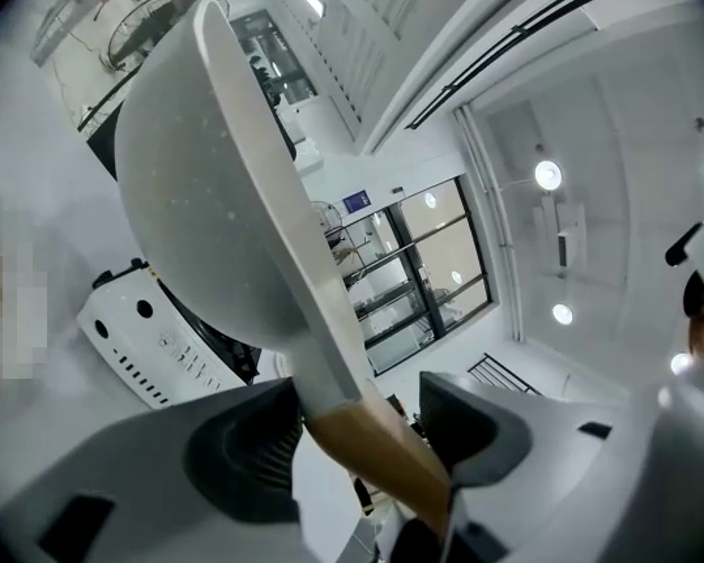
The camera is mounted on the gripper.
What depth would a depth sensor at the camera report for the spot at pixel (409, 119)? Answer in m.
2.13 m
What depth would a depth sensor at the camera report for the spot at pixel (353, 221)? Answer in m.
3.49 m
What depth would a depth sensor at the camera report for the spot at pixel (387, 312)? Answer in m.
4.34 m
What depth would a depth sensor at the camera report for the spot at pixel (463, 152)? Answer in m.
3.54 m
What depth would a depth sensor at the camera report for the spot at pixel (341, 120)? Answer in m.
2.96 m
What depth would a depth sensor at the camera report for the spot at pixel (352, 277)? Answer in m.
3.91 m
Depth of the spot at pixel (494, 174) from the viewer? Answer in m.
3.25 m
